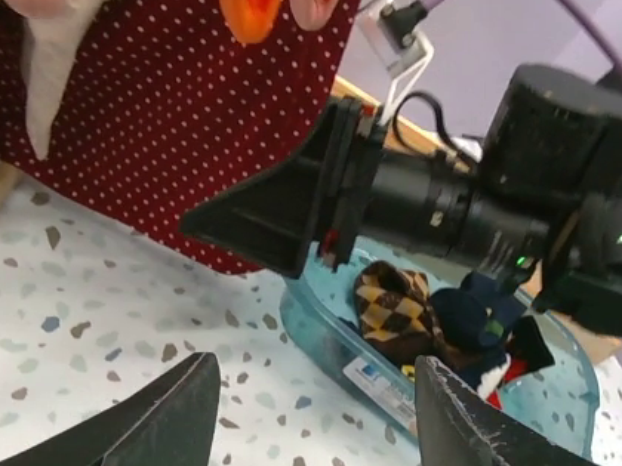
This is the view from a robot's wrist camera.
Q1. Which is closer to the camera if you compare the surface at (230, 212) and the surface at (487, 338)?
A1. the surface at (230, 212)

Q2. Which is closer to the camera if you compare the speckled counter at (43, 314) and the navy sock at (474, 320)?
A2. the speckled counter

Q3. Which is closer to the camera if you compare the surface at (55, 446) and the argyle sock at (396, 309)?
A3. the surface at (55, 446)

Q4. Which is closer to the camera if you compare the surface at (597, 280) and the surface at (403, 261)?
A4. the surface at (597, 280)

